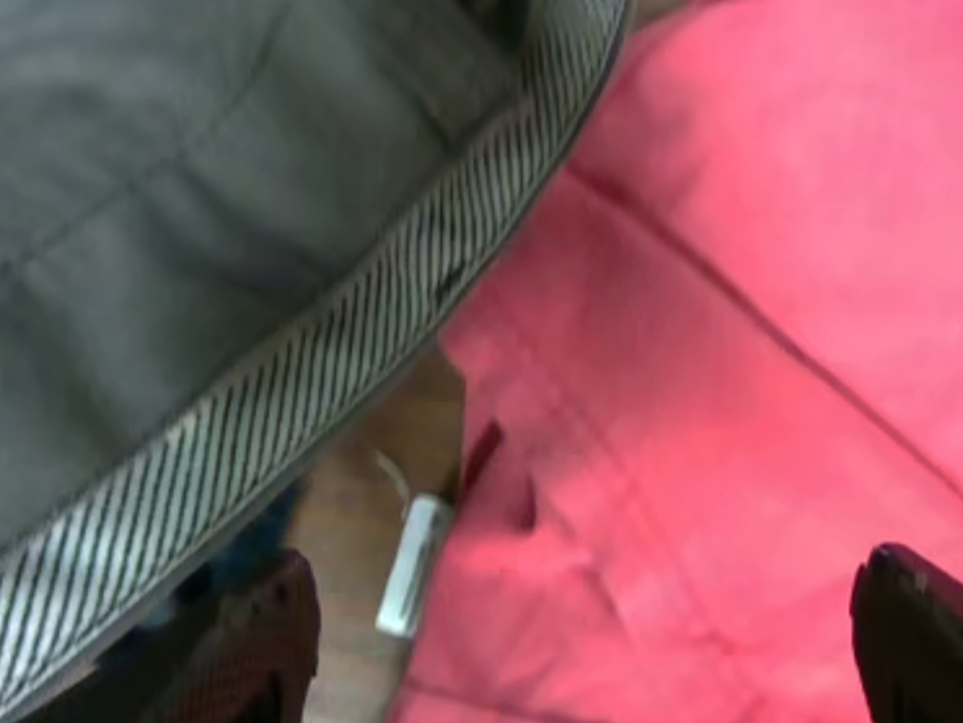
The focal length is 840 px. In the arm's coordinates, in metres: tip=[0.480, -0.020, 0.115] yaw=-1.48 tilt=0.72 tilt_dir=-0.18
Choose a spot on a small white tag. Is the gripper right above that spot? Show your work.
Small white tag: pixel (431, 511)
Spot straight below the gripper: (473, 538)
Gap right in the picture ≈ -0.011 m
Gap up in the picture ≈ 0.007 m
Picture right, in the arm's axes = (cos(yaw), sin(yaw)) = (cos(-1.48), sin(-1.48)) = (0.091, -0.996)
Picture up, in the arm's axes = (-sin(yaw), cos(yaw)) = (0.996, 0.091)
Move = gap right · picture right + gap up · picture up = -0.011 · (0.091, -0.996) + 0.007 · (0.996, 0.091) = (0.006, 0.012) m
Target = tip + move = (0.480, -0.020) + (0.006, 0.012) = (0.486, -0.008) m
Length of the move = √(0.006² + 0.012²) = 0.013 m
Lined up (within 0.02 m)? 0.013 < 0.02, so yes
